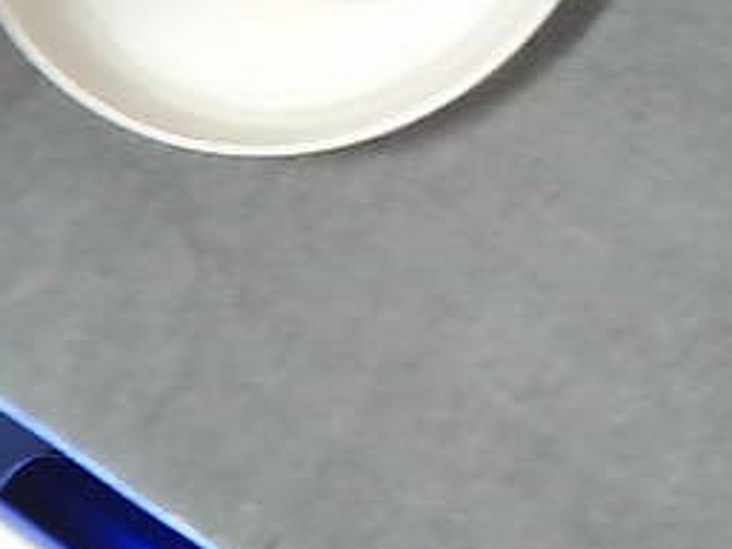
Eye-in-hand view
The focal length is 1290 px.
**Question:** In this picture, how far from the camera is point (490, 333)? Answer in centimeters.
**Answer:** About 37.3 cm

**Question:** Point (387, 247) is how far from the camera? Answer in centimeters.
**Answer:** About 38.4 cm

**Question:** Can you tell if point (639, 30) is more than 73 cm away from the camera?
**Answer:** No

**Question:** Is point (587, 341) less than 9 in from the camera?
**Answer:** No

